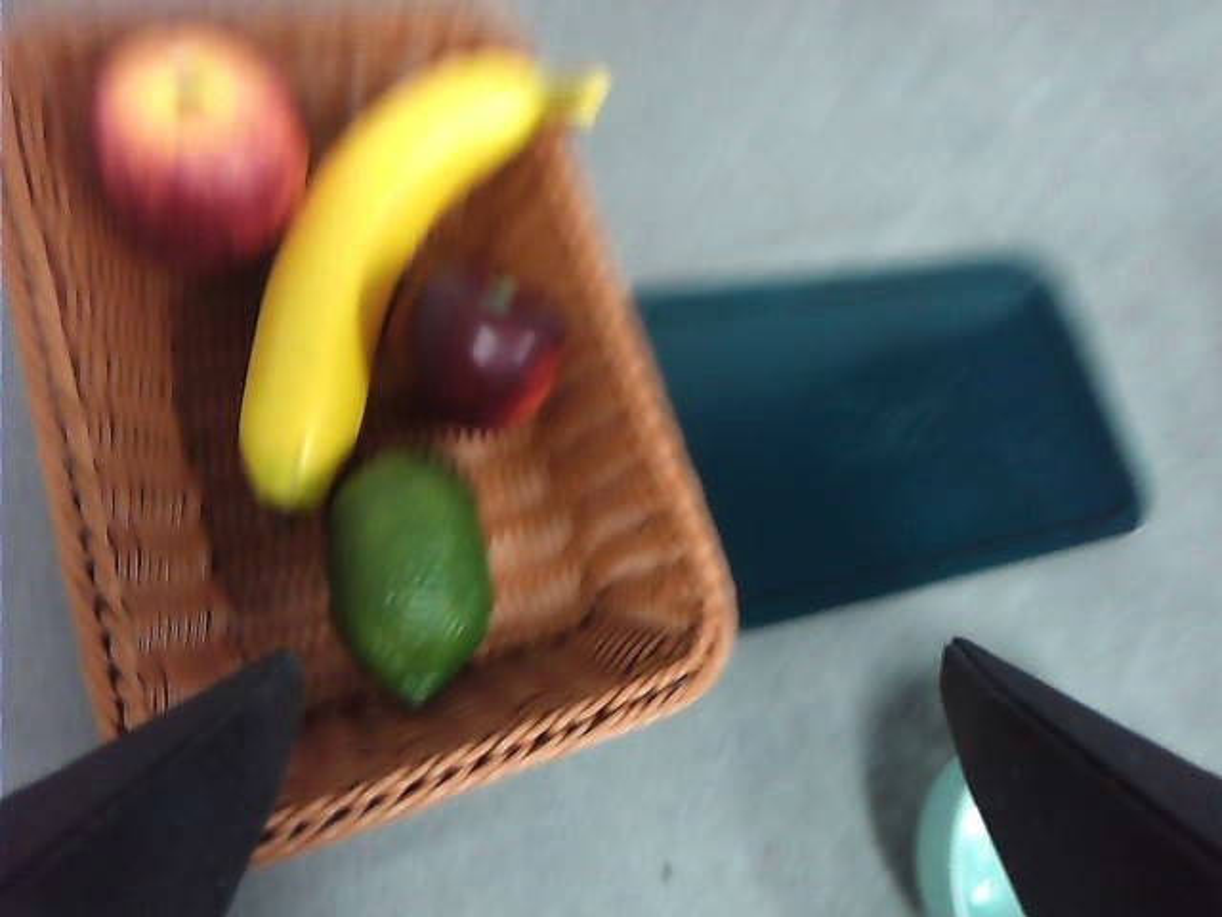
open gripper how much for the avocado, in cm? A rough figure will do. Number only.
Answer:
5
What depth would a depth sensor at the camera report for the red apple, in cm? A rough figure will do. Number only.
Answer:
29
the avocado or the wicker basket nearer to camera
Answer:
avocado
